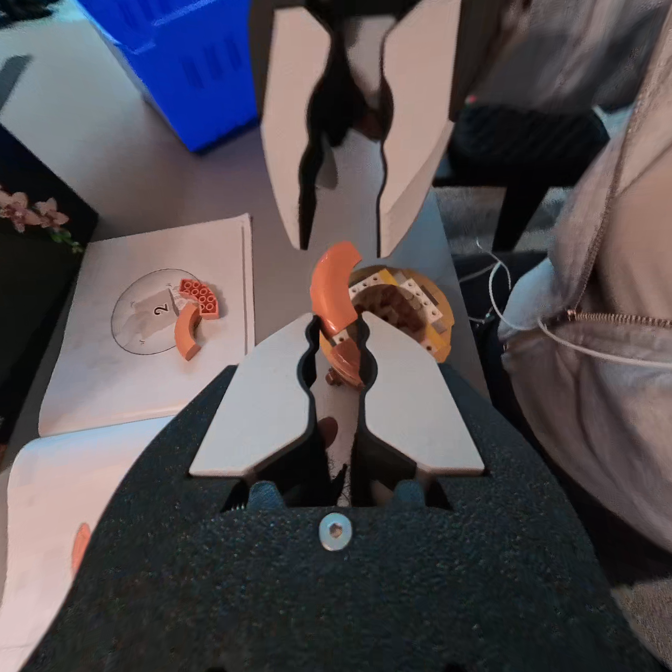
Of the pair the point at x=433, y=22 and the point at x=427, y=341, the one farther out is the point at x=427, y=341.
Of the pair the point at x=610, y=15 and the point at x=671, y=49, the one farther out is the point at x=610, y=15.
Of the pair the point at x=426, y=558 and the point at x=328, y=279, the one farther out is the point at x=328, y=279.
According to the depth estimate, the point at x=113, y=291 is 27 centimeters from the camera.
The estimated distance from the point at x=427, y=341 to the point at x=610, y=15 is 21 centimeters.
